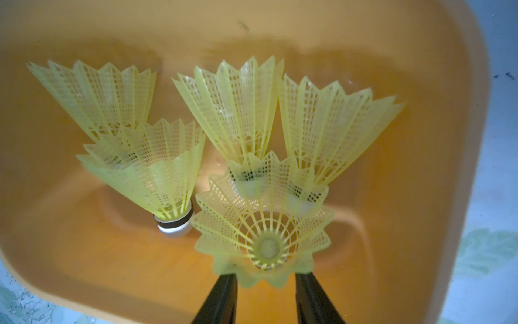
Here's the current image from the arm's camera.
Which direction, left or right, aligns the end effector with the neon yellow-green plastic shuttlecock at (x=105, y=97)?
left
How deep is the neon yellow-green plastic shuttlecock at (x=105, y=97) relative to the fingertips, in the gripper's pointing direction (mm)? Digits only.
56
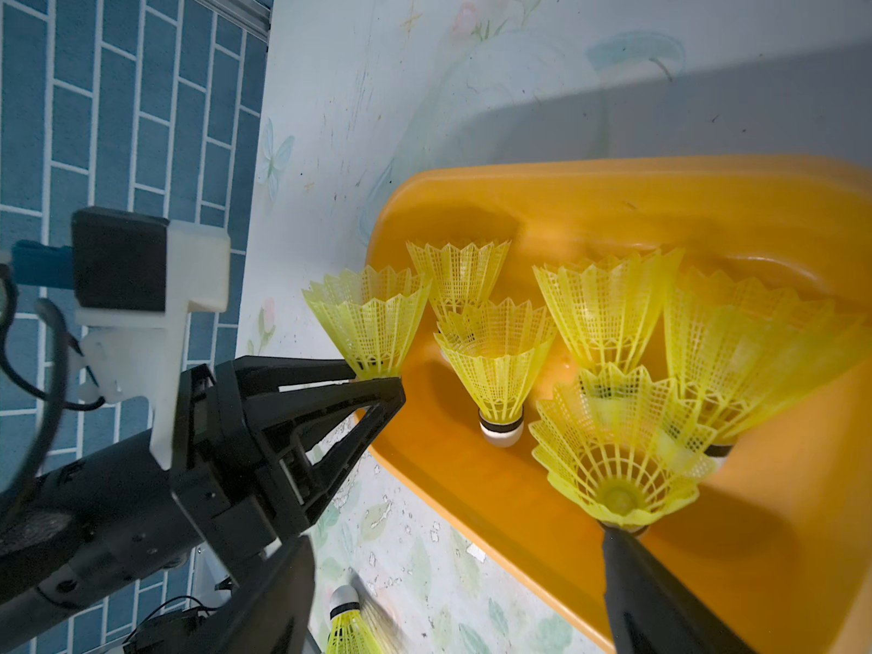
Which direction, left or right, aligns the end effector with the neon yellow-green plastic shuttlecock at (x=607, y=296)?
right
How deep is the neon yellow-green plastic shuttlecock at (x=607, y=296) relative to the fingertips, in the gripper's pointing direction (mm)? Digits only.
88
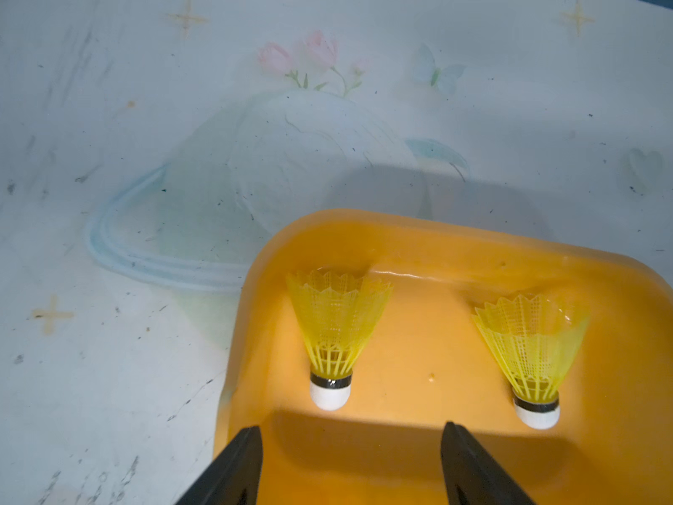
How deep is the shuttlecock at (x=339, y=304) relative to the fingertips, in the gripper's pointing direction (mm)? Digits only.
71
